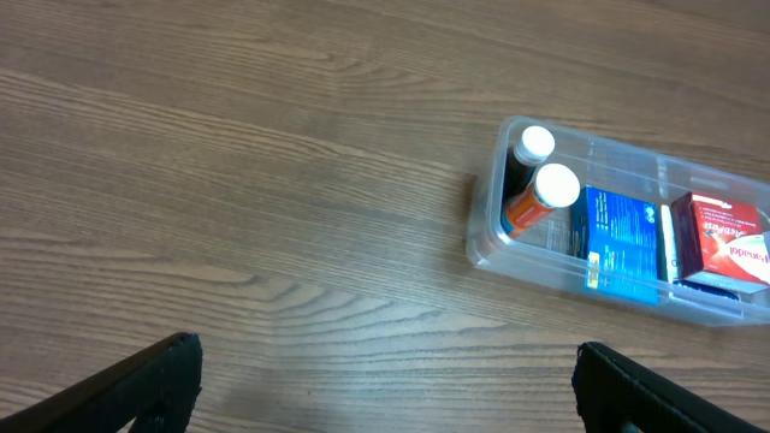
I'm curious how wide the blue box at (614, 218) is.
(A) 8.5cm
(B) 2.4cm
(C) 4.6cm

A

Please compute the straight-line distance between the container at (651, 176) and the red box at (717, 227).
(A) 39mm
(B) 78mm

B

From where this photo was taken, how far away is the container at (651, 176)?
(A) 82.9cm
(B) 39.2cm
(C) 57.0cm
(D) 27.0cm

B

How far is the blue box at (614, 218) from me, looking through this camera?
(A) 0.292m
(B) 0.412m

B

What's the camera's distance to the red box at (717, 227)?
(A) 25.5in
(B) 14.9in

B

